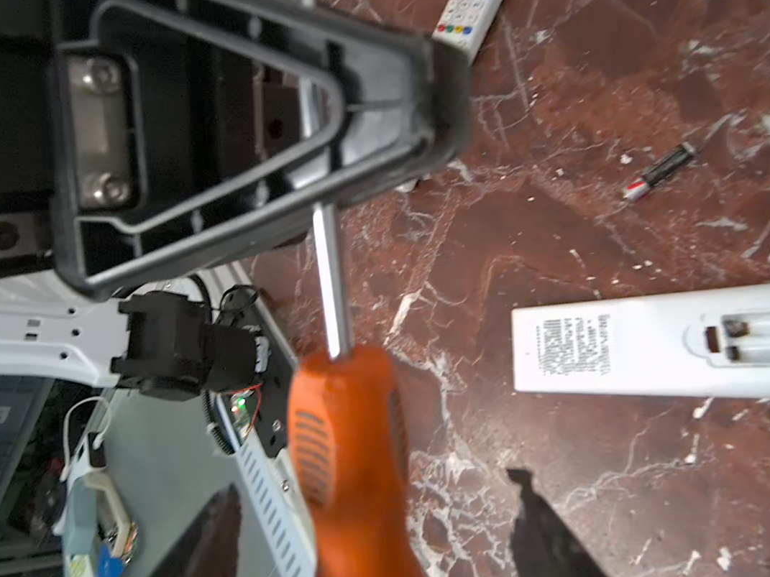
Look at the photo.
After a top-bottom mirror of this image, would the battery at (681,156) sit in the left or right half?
Right
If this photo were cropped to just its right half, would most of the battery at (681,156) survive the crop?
Yes
